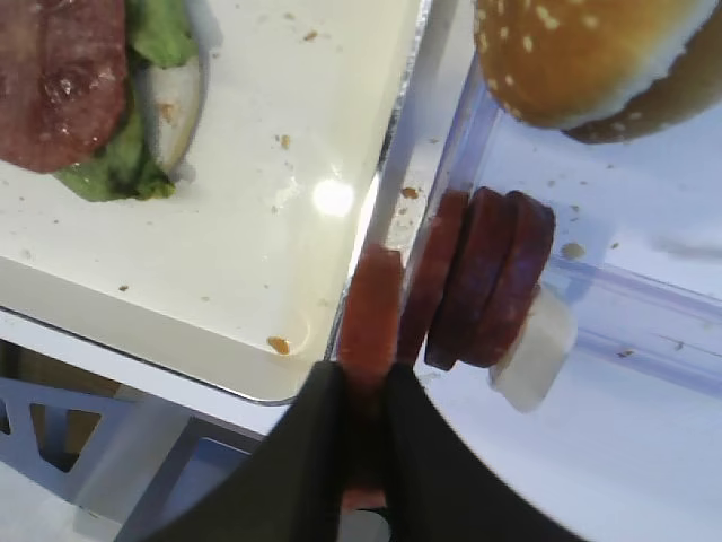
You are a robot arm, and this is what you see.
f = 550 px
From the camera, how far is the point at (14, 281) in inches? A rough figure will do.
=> 10 inches.
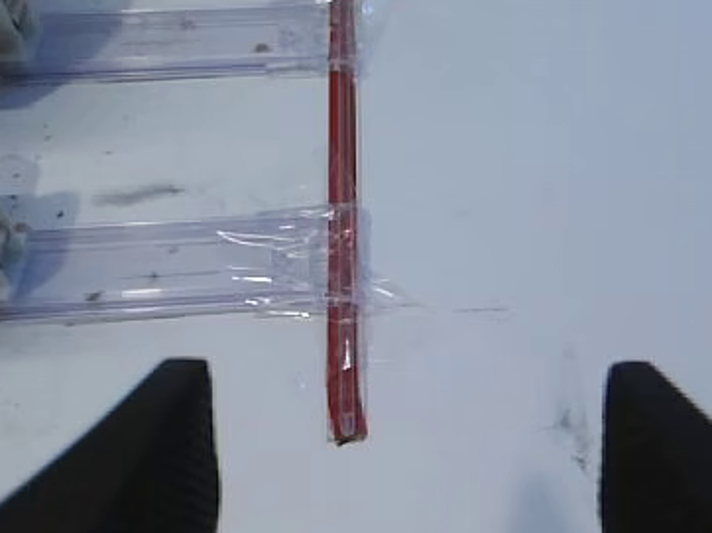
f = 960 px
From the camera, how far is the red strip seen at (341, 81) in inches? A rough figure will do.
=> 15 inches.
